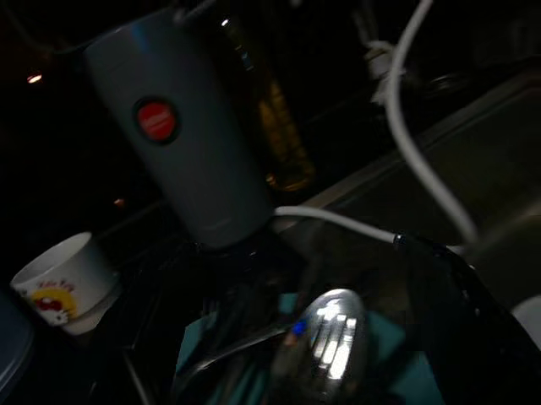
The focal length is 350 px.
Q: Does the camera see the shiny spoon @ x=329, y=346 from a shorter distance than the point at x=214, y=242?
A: yep
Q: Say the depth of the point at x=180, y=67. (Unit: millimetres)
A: 319 mm
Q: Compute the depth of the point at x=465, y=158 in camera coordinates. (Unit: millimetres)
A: 495 mm
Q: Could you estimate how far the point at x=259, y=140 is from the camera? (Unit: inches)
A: 17.0 in
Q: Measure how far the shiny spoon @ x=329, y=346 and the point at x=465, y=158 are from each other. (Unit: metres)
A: 0.434 m
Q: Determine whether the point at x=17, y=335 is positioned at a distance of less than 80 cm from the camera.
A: yep
